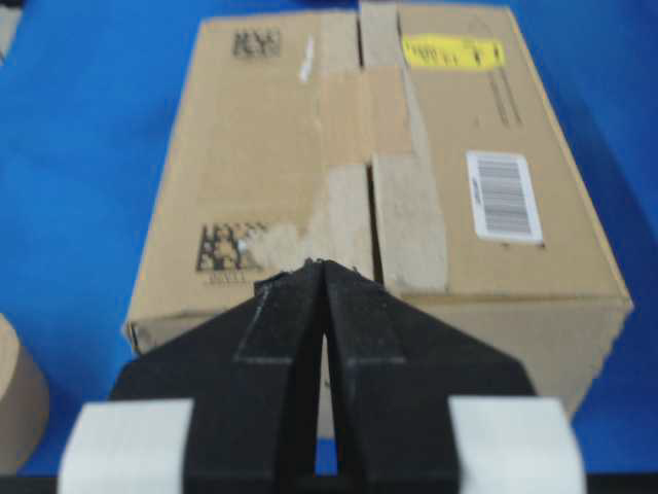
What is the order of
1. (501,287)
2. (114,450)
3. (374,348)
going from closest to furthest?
1. (114,450)
2. (374,348)
3. (501,287)

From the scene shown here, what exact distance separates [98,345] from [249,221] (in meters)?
0.152

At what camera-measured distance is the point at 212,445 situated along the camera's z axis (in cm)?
7.9

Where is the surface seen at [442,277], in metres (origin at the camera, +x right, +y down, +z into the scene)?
(0.049, 0.009, 0.280)

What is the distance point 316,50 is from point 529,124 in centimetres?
14.2

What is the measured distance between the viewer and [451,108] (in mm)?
367

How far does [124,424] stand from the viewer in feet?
0.267

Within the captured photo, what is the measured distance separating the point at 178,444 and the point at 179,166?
283 millimetres

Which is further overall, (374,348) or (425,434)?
(374,348)

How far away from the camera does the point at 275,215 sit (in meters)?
0.315

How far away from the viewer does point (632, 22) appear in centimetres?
62.4

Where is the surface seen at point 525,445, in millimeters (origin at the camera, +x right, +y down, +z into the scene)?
(24, 23, 79)

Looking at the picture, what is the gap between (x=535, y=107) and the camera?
371 millimetres

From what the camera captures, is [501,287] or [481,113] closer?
[501,287]

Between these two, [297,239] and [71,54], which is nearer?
[297,239]

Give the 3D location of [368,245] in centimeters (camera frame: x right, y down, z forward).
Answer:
(2.0, -0.5, 30.0)

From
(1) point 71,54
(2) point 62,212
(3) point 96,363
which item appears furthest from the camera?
(1) point 71,54

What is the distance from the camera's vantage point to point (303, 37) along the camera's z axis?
0.431 m

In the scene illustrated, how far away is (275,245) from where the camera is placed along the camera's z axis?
30.1cm

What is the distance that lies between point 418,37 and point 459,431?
36.7 centimetres

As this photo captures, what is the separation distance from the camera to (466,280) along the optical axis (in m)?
0.279

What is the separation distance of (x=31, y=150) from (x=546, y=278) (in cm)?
42.6

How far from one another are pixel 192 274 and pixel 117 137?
29.4 cm
